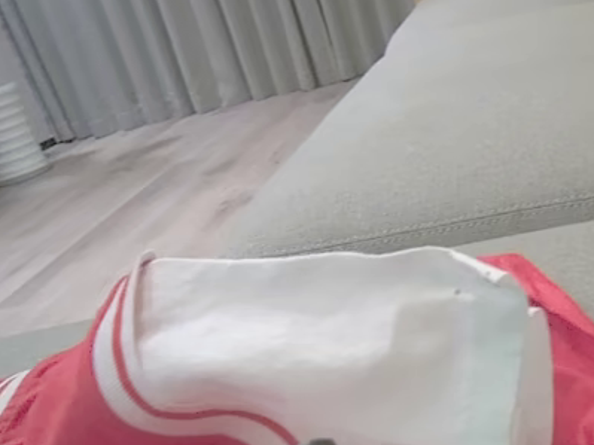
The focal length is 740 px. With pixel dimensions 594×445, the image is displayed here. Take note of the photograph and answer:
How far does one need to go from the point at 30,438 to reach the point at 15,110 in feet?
11.440

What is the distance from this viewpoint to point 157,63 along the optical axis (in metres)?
4.044

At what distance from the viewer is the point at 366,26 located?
12.261 feet

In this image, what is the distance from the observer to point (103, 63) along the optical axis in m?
4.113

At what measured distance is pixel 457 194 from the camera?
61.9cm

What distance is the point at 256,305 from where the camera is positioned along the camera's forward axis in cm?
22.5

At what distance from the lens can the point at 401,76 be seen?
3.624 ft

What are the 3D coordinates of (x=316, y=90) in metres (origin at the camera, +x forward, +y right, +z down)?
(3.812, 0.112, -0.615)

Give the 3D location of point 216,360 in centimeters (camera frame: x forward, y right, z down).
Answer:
(21.6, -2.3, 3.9)

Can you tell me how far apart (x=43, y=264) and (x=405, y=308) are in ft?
6.973

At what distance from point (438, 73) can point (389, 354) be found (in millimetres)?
878

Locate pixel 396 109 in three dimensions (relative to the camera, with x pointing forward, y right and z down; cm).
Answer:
(88.7, 11.6, -12.8)

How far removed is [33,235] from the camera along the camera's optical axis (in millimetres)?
2538

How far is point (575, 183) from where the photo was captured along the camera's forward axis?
57.7 centimetres

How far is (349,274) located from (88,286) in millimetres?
1758

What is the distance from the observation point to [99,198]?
110.08 inches

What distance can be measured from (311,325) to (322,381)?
0.018 meters
